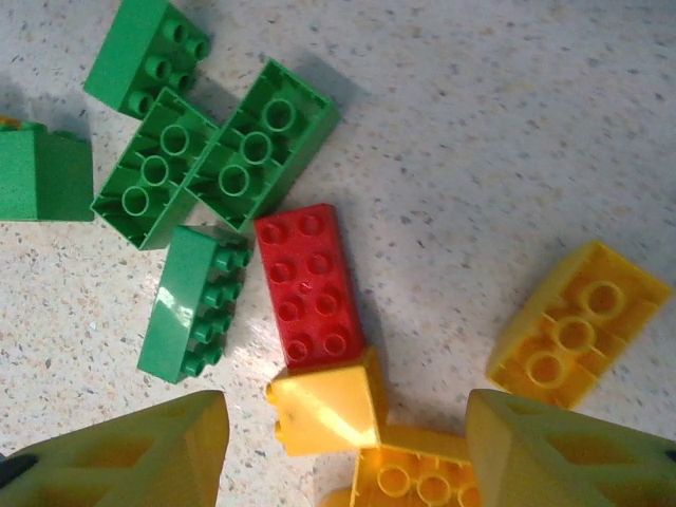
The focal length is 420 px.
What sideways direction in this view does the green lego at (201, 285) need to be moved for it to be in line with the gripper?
right
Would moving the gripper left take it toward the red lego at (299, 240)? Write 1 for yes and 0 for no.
1
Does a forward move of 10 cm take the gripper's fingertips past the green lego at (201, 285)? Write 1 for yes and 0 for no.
1
